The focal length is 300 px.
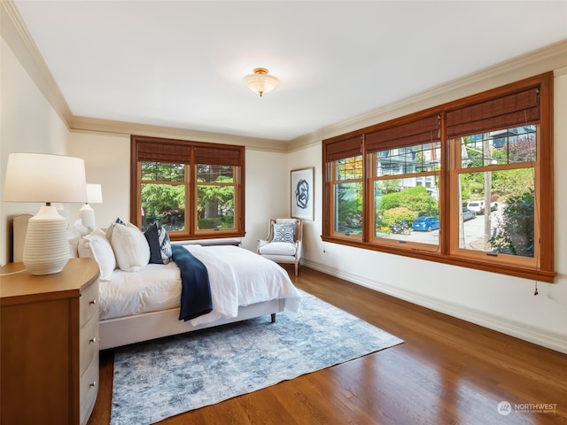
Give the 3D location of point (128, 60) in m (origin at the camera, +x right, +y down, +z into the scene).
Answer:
(-1.41, -1.39, 2.72)

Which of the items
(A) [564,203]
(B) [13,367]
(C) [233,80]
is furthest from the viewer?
(C) [233,80]

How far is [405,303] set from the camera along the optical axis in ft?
12.2

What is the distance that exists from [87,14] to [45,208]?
139cm

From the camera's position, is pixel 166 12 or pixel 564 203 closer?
pixel 166 12

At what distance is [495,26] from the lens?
7.19 feet

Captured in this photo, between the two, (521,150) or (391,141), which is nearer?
(521,150)

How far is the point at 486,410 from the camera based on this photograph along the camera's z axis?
5.92ft

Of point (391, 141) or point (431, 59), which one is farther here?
point (391, 141)

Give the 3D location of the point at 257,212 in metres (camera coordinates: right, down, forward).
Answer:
(-0.52, 0.01, 5.95)

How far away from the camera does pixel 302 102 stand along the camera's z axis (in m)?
3.82

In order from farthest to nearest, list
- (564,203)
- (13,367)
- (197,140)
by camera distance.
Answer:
(197,140), (564,203), (13,367)

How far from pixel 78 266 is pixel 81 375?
0.69 metres

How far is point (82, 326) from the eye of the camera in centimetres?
155

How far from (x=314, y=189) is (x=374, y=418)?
4079 millimetres

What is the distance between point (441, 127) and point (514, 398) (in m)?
2.67

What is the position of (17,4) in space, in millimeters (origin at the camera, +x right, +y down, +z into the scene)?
(-1755, -1369, 1966)

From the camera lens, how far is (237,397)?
1.93 meters

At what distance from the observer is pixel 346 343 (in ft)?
8.70

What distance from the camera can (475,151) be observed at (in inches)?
126

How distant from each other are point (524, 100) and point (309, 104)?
7.37 ft

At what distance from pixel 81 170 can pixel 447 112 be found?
3.55 metres

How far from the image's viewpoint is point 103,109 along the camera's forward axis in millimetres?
4090
